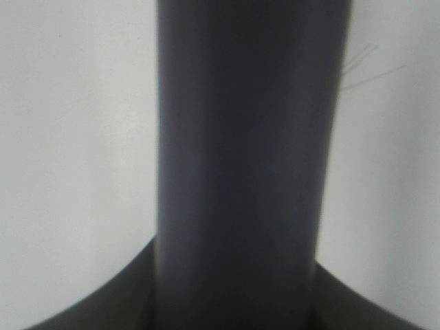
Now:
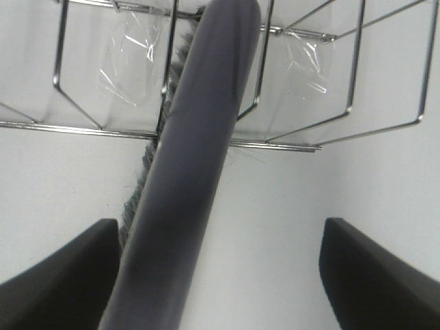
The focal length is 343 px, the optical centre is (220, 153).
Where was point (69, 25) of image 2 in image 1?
out of view
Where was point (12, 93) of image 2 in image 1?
out of view
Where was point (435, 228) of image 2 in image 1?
out of view
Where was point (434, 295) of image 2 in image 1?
on the gripper
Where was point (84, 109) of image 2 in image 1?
out of view
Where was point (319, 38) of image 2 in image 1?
out of view
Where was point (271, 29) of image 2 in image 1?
out of view
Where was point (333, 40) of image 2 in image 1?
out of view
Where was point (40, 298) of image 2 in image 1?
on the gripper
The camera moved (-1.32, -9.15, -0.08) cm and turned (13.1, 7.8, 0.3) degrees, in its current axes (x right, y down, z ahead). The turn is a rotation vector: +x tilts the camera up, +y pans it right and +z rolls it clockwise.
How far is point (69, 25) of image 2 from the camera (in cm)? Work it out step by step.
In image 1: out of view, so can't triangulate
Depth ≈ 22.4 cm
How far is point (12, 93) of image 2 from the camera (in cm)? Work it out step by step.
In image 1: out of view, so can't triangulate
Depth ≈ 21.9 cm
